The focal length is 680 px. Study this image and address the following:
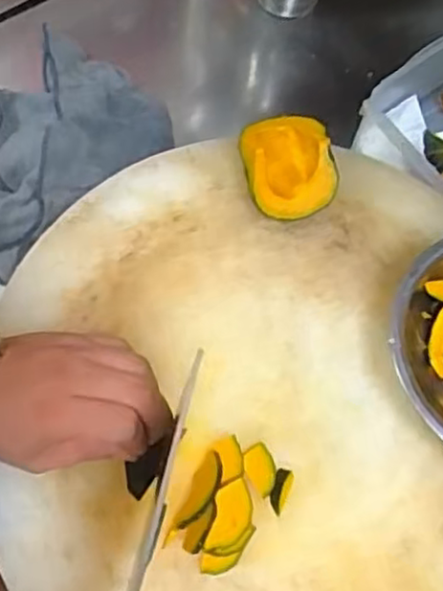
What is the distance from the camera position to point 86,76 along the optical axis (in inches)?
23.70

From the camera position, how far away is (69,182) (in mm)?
563

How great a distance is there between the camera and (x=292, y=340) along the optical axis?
1.621ft

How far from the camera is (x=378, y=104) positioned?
617 mm

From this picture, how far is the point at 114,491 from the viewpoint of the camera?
0.436m

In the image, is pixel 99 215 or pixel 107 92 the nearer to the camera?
pixel 99 215

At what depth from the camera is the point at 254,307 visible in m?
0.498

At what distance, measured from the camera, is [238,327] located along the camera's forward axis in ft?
1.611

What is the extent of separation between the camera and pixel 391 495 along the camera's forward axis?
1.516 ft

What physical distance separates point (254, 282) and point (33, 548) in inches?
9.13

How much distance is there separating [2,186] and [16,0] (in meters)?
0.217

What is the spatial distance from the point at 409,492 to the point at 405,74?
1.160 feet

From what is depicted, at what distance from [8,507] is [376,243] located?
0.318m

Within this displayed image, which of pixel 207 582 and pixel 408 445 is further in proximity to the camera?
pixel 408 445

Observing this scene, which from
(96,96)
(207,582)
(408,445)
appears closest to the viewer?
(207,582)

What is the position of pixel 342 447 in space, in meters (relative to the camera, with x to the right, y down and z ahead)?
(0.080, 0.101, 0.470)

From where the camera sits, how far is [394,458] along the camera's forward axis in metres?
0.471

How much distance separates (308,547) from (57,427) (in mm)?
179

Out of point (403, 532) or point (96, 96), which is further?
point (96, 96)

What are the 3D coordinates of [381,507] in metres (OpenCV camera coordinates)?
(0.102, 0.136, 0.458)

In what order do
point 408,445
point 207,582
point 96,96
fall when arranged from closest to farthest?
point 207,582
point 408,445
point 96,96

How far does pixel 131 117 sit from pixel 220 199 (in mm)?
137

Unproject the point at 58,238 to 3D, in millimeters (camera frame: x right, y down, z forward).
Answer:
(-119, -42, 487)
